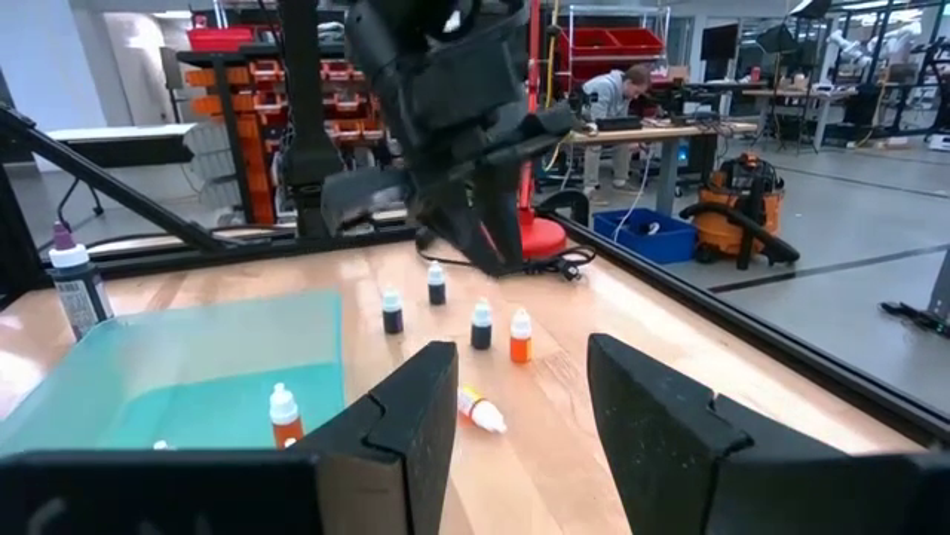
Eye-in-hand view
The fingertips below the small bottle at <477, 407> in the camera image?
No.
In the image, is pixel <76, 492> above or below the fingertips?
Below.
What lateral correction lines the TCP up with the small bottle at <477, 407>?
Left 11 mm.
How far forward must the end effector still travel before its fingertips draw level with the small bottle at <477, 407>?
198 mm.
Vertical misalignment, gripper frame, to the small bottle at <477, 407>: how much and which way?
Down 161 mm.
